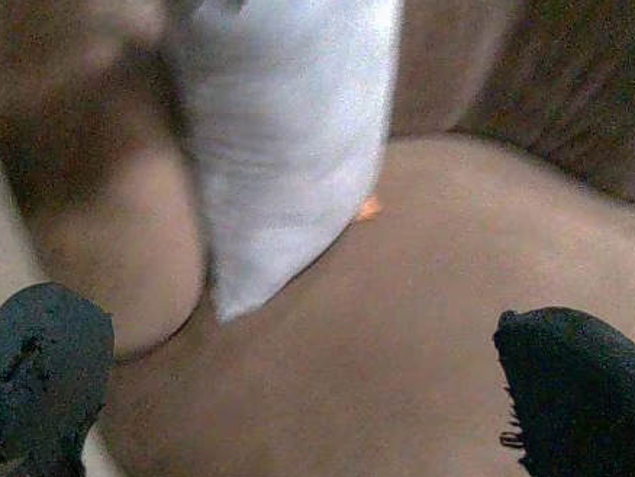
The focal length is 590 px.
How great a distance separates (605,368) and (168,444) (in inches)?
19.10

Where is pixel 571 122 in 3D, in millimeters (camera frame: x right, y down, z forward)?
(320, -145, 793)

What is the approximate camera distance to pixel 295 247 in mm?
576

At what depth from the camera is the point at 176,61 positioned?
18.18 inches

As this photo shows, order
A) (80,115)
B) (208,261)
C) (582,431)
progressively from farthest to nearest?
(208,261), (80,115), (582,431)

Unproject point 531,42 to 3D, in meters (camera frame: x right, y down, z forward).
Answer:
(0.259, -0.238, 0.766)

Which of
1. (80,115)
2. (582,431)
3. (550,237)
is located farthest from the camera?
(550,237)

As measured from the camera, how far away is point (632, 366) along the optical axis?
78 millimetres

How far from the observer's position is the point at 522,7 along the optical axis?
2.461ft

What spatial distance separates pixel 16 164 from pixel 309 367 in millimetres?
304

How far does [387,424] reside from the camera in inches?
20.37

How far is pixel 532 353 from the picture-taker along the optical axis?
9.5 centimetres

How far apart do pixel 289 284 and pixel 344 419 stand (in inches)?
6.08

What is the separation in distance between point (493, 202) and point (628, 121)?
0.609 feet

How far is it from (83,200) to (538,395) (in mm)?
415

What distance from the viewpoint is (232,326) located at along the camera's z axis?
22.43 inches

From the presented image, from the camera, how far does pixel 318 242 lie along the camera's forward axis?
1.955ft

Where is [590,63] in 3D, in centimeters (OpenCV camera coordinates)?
(32.2, -20.7, 75.0)

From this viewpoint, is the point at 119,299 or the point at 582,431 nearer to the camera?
the point at 582,431

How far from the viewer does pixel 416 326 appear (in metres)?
0.585

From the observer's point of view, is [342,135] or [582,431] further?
[342,135]

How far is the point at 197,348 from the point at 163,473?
0.382 ft

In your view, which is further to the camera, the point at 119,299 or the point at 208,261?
the point at 208,261
